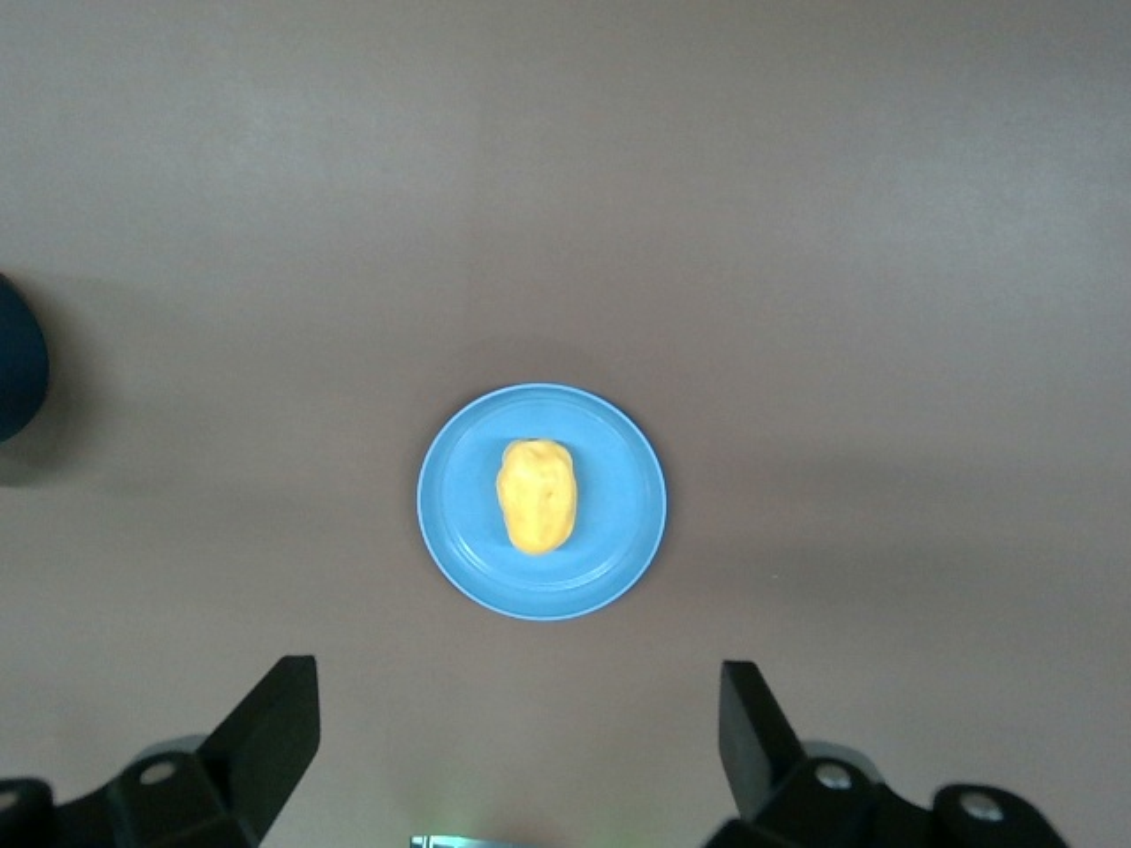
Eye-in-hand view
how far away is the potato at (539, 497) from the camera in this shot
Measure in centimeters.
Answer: 51.3 centimeters
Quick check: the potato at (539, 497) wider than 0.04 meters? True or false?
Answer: true
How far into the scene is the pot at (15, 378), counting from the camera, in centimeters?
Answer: 52.1 centimeters
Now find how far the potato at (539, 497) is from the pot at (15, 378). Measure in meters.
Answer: 0.414 meters
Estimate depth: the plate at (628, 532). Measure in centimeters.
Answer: 56.8 centimeters
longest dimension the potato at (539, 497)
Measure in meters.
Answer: 0.087 meters
